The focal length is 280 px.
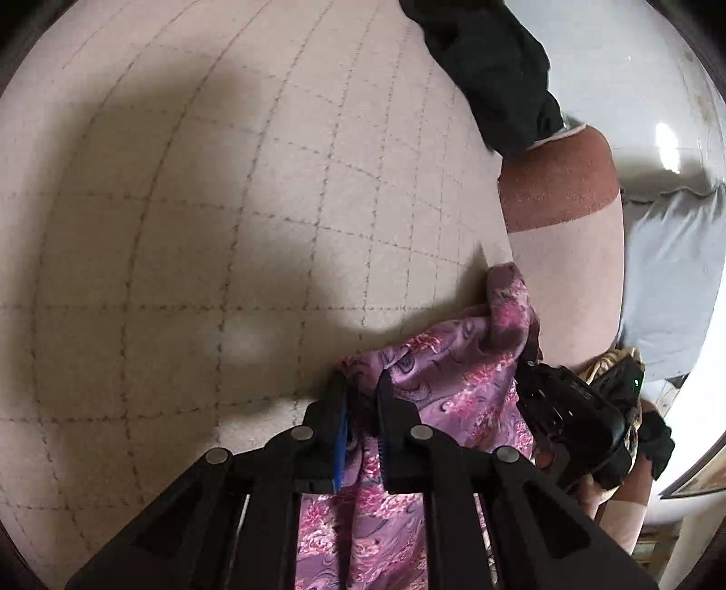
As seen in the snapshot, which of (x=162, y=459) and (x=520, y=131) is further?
(x=520, y=131)

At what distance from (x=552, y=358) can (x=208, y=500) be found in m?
0.546

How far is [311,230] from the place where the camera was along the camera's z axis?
10.8 cm

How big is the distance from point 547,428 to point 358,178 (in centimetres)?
22.6

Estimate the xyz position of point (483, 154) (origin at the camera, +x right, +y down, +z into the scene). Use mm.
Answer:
(132, -163, 247)

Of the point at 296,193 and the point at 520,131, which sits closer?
the point at 296,193

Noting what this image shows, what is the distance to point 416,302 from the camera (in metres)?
0.161

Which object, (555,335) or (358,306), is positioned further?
(555,335)

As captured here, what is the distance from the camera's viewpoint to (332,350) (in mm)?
118

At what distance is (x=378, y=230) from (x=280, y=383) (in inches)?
3.35

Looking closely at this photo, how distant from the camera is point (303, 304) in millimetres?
107

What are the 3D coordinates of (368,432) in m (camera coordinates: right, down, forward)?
(0.003, 0.053, 0.109)

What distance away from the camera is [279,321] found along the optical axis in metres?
0.100

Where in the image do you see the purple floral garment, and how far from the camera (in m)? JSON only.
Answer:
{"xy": [453, 386], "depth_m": 0.141}

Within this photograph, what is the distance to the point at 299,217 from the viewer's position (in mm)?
103

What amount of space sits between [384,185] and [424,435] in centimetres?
11.9

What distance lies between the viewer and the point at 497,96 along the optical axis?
0.183m

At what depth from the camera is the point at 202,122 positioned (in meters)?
0.071
